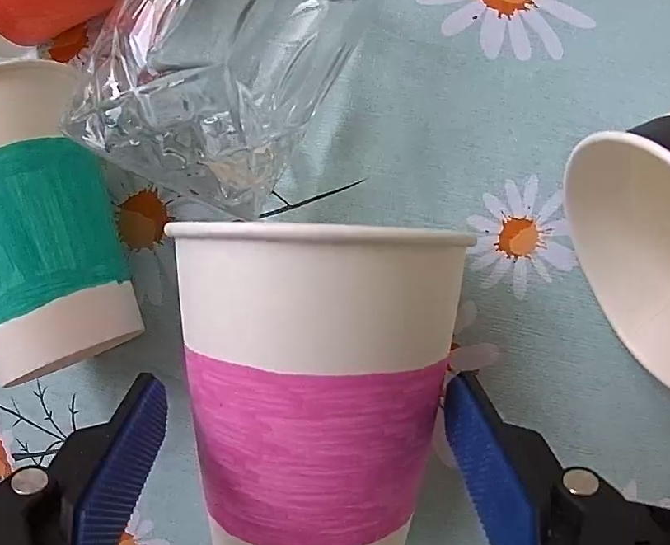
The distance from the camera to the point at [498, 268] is 6 inches.
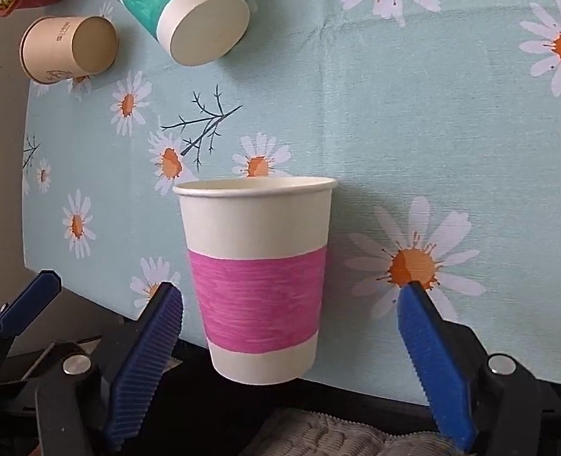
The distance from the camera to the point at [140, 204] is 11 inches.
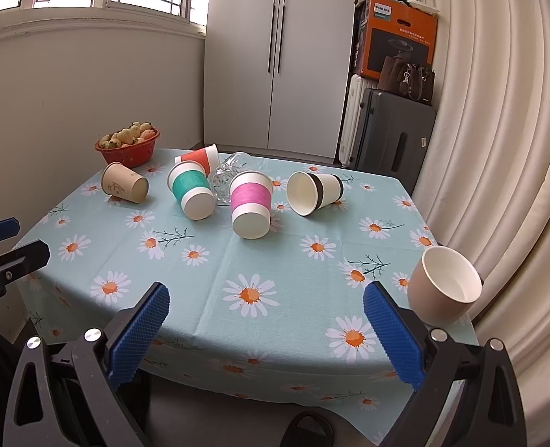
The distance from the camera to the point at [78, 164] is 25 inches.
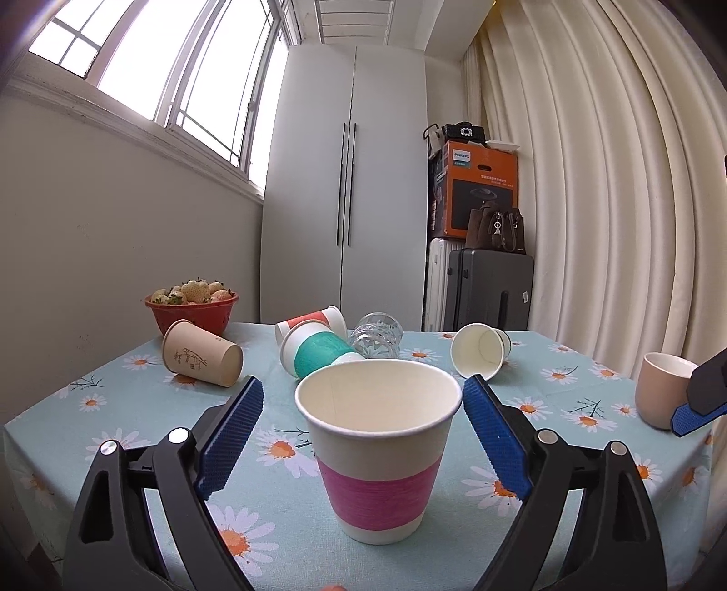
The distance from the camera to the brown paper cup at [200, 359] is 10 inches.
